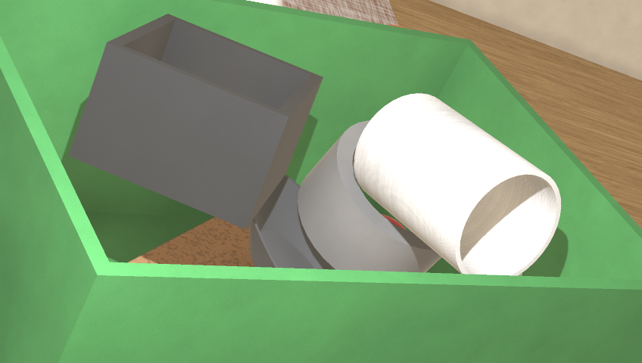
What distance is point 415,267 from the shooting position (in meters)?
0.804

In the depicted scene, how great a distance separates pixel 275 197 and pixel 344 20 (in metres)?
0.129

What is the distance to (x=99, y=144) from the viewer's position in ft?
2.199

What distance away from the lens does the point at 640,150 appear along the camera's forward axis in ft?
11.194

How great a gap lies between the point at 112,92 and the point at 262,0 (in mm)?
338

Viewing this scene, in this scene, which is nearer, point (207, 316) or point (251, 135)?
point (207, 316)

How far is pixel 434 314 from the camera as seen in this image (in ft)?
2.127

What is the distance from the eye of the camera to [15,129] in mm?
602

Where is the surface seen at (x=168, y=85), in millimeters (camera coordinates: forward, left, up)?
(657, 77, 49)

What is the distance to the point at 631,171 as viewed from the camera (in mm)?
3268

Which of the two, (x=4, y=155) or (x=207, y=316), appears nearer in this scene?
(x=207, y=316)

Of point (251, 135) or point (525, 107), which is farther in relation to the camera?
point (525, 107)

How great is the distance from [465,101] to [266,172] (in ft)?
0.926

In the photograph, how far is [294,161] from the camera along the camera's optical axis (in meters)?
0.908

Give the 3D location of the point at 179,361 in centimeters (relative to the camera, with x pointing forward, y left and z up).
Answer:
(58.5, 6.3, -8.1)

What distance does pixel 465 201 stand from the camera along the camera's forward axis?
695 mm

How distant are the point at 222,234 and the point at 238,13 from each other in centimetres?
14.5
